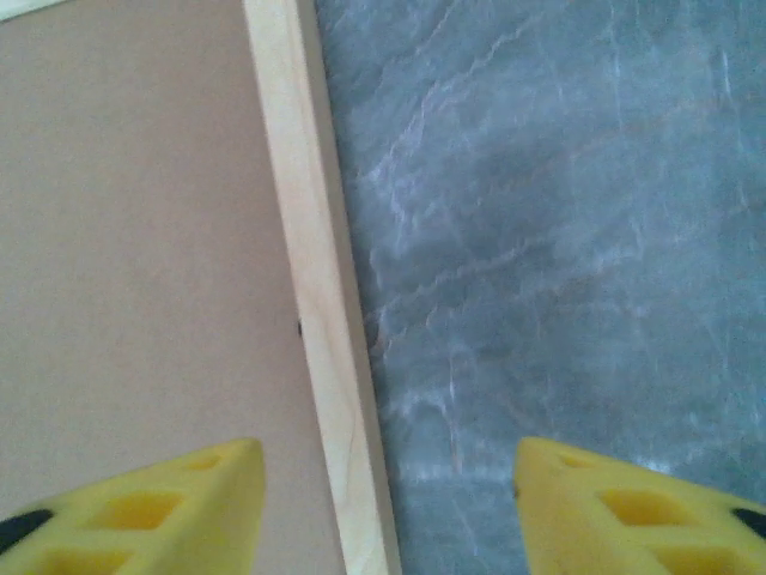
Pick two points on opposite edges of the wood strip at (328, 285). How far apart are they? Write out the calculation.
Actual size ≈ 1.9 cm
Opposite edges: (296, 291), (356, 281)
Apparent size = √((356 − 296)² + (291 − 281)²) = 61 px
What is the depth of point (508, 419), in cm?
14.8
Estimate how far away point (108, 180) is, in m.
0.162
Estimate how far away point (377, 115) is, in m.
0.138
